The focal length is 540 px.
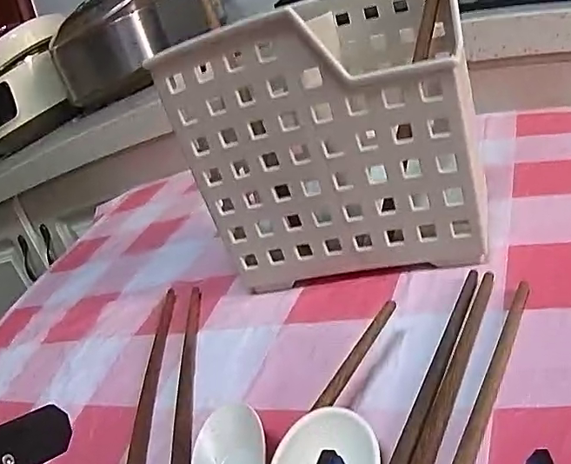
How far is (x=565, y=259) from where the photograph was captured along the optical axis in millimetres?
241

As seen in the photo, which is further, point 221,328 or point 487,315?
point 221,328

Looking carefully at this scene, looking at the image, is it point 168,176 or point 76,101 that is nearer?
point 168,176

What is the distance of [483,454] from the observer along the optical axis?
0.532ft

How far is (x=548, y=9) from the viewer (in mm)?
410

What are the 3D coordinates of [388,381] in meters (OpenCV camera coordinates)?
(0.042, 0.062, 0.213)

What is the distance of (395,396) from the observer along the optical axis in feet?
0.667

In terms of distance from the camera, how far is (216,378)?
26.0cm

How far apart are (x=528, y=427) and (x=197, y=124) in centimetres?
20.8

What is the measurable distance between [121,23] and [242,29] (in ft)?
2.261

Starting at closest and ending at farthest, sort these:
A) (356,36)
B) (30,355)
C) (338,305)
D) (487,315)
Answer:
(487,315), (338,305), (356,36), (30,355)

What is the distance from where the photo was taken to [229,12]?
3.742 feet

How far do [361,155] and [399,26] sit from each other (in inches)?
3.63

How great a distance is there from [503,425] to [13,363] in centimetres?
36.5

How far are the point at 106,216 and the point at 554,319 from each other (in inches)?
21.05

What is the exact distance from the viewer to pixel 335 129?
0.249 meters

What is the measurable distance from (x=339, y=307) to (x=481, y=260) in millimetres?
78

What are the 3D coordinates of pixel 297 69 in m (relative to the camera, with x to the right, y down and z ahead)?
(0.002, -0.074, 0.239)

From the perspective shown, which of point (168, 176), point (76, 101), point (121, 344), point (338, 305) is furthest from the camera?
point (76, 101)

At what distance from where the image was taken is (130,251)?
477 mm

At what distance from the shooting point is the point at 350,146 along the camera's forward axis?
0.251 meters

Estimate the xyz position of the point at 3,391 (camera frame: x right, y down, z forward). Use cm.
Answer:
(-21.7, 10.2, 34.9)

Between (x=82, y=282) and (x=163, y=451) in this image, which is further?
(x=82, y=282)
